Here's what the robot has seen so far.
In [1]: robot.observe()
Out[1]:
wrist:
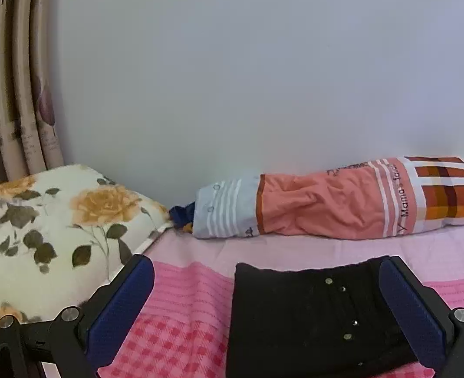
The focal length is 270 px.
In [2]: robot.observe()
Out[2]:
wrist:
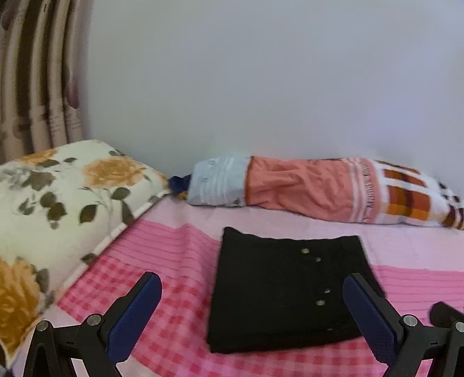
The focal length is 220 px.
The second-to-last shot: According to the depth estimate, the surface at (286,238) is 56.4 centimeters from the camera.
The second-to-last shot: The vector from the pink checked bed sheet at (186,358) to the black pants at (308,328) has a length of 17.3 centimeters.
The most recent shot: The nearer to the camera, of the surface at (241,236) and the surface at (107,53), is the surface at (241,236).
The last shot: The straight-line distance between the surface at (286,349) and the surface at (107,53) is 99.3 centimeters.
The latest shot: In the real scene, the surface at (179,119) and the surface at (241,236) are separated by 45.7 centimeters, point to point.
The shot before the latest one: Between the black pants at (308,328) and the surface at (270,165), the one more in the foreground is the black pants at (308,328).
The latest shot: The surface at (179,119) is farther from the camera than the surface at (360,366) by 48.8 centimeters.
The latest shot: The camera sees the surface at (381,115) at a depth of 49.0 centimeters.
